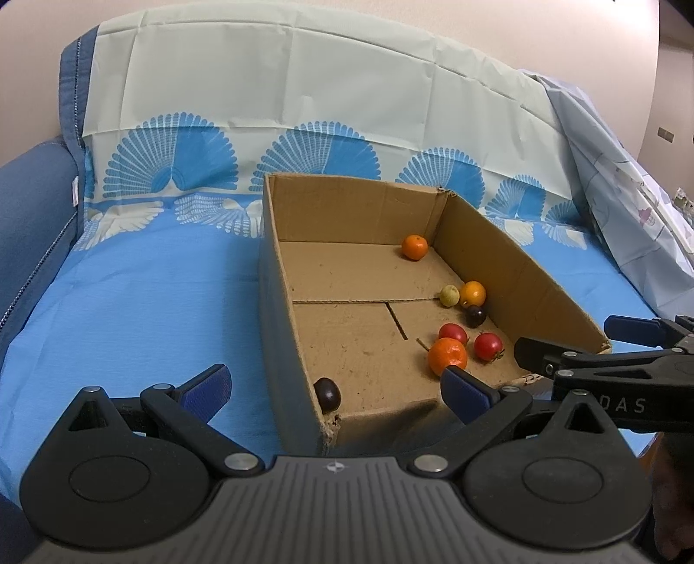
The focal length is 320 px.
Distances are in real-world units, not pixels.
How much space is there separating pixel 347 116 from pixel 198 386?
24.37 inches

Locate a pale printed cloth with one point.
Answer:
[629, 195]

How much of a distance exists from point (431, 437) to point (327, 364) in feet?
0.468

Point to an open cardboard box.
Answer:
(272, 278)

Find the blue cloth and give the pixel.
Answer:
(152, 304)

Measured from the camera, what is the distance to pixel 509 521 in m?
0.039

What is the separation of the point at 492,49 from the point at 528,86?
170mm

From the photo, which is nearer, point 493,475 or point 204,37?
point 493,475

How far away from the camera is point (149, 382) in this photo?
10.79 inches

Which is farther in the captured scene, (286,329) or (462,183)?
(462,183)

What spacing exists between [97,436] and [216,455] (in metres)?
0.032

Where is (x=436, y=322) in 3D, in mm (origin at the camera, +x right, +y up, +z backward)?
(119, -37, -378)

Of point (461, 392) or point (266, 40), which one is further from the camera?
point (266, 40)

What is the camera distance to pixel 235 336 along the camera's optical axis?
0.348 meters

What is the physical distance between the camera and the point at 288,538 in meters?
0.040

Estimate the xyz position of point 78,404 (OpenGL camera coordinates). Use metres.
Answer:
(-0.078, -0.034, -0.070)

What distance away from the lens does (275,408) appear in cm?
26.1

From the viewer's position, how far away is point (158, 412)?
75 millimetres

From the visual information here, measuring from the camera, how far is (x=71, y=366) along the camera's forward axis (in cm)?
25.5

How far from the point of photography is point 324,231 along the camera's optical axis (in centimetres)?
46.7
